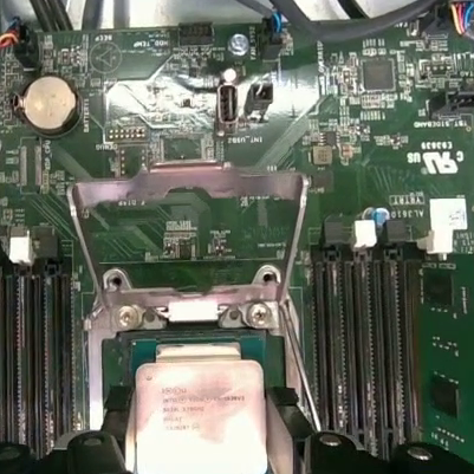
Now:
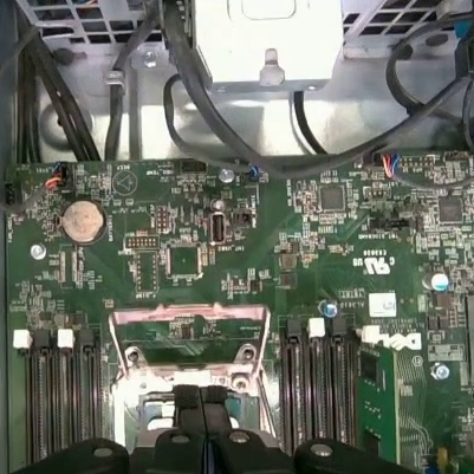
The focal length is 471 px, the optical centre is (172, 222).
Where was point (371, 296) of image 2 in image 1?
[433, 202]
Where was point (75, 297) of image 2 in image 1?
[38, 205]
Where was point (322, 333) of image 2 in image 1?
[372, 242]
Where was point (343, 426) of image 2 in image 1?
[398, 376]
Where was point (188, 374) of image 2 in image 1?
[188, 303]
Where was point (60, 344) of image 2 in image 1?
[14, 258]
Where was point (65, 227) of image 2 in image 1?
[26, 110]
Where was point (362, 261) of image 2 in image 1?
[419, 157]
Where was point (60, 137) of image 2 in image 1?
[26, 12]
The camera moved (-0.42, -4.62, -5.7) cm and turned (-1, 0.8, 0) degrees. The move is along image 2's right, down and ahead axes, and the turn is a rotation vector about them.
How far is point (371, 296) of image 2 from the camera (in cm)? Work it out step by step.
Match in image 1: (433, 202)
Lens distortion: small
Without the rotation = (433, 202) rotated by (1, -0.8, 0) degrees = (425, 194)
Disparity in y = 194 - 296 = -102 px
Pixels from centre = 194 - 222 = -28 px
Depth = (focal length * move down - pixels from centre * move ahead) / disparity = (471 * (-4.62) - (-28) * (-5.7)) / (-102) = (-2176.02 - 159.6) / (-102) = -2335.62 / (-102) = 22.9 cm
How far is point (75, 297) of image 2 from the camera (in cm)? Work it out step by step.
Match in image 1: (38, 205)
Lens distortion: small
Without the rotation = (38, 205) rotated by (1, -0.8, 0) degrees = (31, 197)
Disparity in y = 197 - 297 = -100 px
Pixels from centre = 197 - 222 = -25 px
Depth = (focal length * move down - pixels from centre * move ahead) / disparity = (471 * (-4.62) - (-25) * (-5.7)) / (-100) = (-2176.02 - 142.5) / (-100) = -2318.52 / (-100) = 23.2 cm
